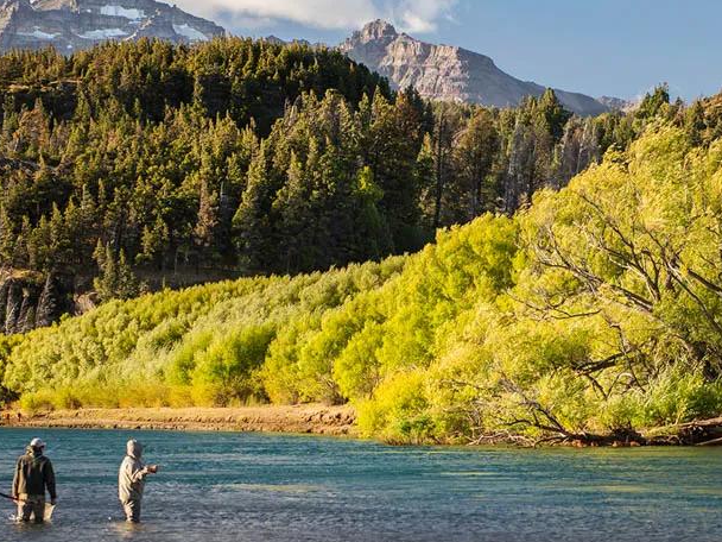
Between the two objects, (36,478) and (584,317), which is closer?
(36,478)

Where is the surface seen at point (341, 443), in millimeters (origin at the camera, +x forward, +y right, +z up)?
(73454, -1241, -11427)

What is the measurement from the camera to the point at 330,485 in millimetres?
42001

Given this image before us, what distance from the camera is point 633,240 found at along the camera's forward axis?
57.3 m

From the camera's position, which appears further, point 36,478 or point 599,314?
point 599,314

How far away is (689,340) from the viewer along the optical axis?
56839 millimetres

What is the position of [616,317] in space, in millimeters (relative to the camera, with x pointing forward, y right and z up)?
(57069, 13432, -2458)

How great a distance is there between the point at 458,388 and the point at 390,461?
7605 mm

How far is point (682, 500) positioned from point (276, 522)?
38.7ft

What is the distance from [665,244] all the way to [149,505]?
32.3 m

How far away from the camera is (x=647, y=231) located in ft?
185

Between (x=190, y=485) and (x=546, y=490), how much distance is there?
48.0ft

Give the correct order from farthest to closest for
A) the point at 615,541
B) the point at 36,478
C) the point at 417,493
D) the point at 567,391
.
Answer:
the point at 567,391 → the point at 417,493 → the point at 36,478 → the point at 615,541

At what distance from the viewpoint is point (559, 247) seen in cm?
5937

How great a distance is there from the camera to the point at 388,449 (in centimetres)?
6306

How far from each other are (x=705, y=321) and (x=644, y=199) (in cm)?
721

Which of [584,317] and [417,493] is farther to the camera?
[584,317]

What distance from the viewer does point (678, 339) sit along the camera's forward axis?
56420 mm

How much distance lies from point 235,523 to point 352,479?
14.3 metres

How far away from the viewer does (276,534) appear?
27.8m

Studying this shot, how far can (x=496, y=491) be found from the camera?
3658 centimetres

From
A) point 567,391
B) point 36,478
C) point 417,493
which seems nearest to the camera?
point 36,478

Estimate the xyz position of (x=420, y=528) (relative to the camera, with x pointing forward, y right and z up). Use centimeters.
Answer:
(2808, 153, -656)
